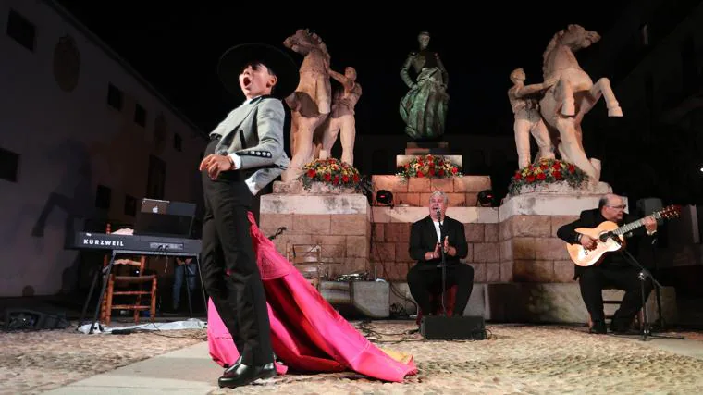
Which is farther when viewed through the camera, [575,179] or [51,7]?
[51,7]

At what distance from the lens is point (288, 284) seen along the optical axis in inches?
119

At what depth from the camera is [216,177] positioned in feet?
8.51

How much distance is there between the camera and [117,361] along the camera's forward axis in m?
3.66

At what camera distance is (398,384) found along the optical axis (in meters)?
2.92

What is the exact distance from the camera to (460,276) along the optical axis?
616 centimetres

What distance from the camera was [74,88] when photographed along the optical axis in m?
14.5

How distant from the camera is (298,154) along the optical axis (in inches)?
387

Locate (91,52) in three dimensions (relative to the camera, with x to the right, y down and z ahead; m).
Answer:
(-7.20, -4.02, 15.43)

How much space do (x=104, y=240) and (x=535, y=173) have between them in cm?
640

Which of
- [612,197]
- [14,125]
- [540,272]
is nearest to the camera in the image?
[612,197]

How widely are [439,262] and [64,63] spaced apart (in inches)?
474

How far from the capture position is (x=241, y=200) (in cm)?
273

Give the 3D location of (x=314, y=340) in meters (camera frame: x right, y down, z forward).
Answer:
(-0.21, 0.80, 3.10)

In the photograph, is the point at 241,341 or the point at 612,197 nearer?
the point at 241,341

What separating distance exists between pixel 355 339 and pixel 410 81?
8979 millimetres

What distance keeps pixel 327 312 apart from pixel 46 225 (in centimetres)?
1266

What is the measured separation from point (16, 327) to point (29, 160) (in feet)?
27.0

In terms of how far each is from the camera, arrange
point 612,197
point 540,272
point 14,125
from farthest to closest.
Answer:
point 14,125 > point 540,272 > point 612,197

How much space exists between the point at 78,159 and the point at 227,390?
1403cm

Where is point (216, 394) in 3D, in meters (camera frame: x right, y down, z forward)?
(-0.62, 0.91, 2.58)

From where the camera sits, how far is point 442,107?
1150 cm

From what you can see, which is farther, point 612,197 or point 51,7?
point 51,7
